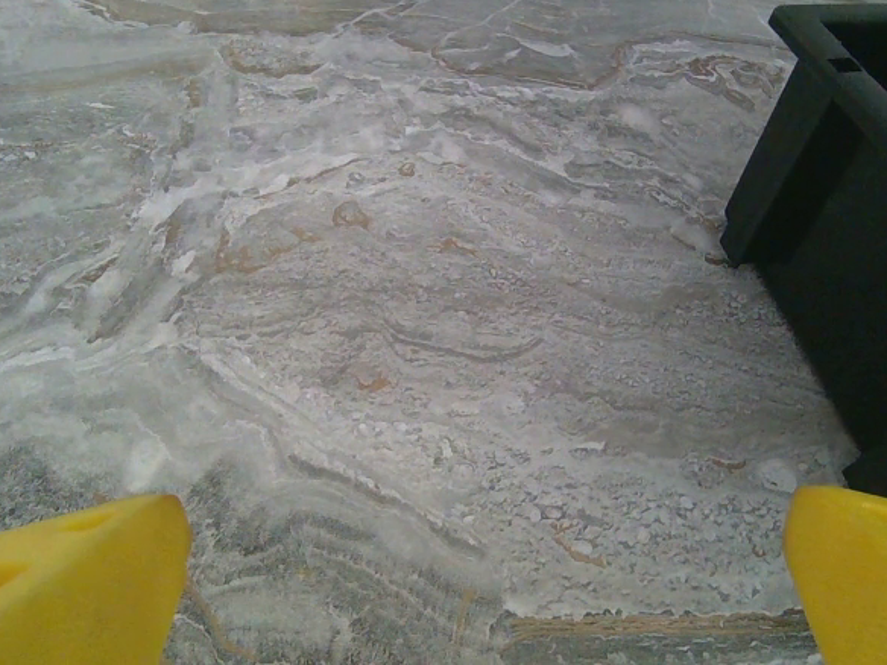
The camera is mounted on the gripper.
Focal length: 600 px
<question>Please tell me the depth of the black bin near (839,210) as seen from the camera.</question>
<answer>6.6 in</answer>
<question>Which way should the end effector shift to line up with the black bin, left or right?</question>
<answer>Right</answer>
<question>Is it an upward or downward move in the gripper's image to point at the black bin?</question>
<answer>Up</answer>
